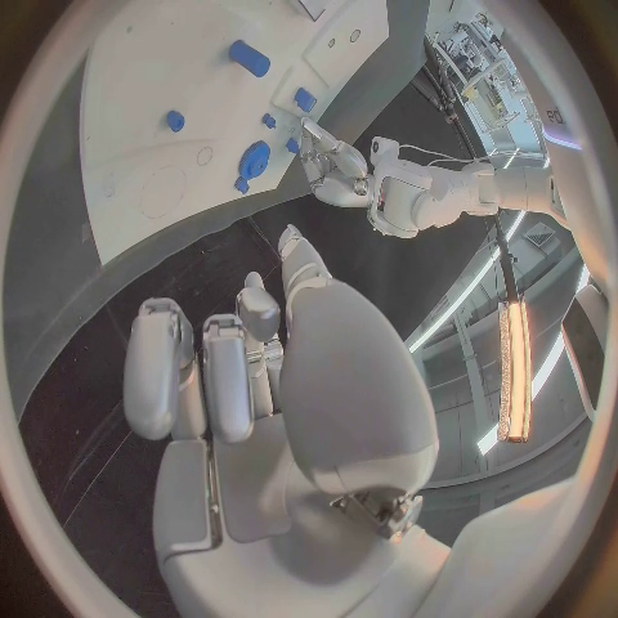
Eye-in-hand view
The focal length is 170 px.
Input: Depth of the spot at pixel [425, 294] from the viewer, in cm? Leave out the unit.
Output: 107.1
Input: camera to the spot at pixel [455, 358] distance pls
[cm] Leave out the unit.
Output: 218.3
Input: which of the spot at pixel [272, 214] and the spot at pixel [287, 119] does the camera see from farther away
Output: spot at pixel [272, 214]
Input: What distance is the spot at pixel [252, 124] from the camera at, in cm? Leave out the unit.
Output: 18.9
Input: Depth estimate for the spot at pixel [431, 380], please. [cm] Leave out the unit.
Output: 238.7
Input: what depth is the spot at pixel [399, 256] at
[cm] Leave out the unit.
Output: 102.1
